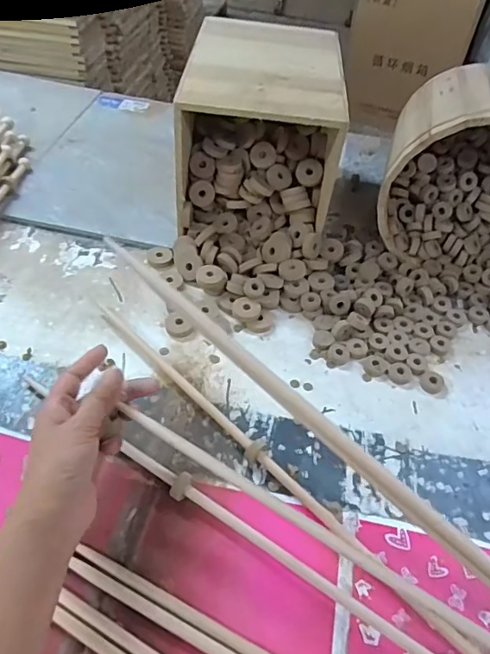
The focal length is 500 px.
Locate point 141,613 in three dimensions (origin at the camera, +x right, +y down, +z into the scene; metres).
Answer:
(-0.084, 0.232, 0.405)

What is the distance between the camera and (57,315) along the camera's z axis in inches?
23.92

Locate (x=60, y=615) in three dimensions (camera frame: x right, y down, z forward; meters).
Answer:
(-0.145, 0.227, 0.391)

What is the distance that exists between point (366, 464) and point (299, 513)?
0.468 feet

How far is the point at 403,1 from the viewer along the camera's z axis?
6.026ft

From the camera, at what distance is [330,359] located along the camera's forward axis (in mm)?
591

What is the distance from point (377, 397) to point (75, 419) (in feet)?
1.08

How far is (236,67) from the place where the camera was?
0.63 m

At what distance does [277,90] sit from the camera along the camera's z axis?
590 millimetres

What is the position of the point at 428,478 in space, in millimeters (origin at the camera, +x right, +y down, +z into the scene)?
(184, 152, 500)

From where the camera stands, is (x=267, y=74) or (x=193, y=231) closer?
(x=267, y=74)

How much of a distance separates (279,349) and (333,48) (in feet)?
1.41

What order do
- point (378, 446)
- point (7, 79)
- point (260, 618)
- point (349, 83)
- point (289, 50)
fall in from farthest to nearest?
point (349, 83) > point (7, 79) > point (289, 50) > point (378, 446) > point (260, 618)

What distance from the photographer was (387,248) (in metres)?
0.68

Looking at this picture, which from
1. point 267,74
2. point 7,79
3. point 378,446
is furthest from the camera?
point 7,79

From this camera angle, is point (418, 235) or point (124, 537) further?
point (418, 235)

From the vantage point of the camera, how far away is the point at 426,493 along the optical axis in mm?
490

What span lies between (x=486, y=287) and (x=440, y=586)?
0.40 meters

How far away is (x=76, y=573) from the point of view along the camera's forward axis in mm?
415

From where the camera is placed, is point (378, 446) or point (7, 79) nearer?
point (378, 446)

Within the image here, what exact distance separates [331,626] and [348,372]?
26.5 centimetres

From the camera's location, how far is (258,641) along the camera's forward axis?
0.40 m

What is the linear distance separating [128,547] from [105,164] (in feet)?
1.98
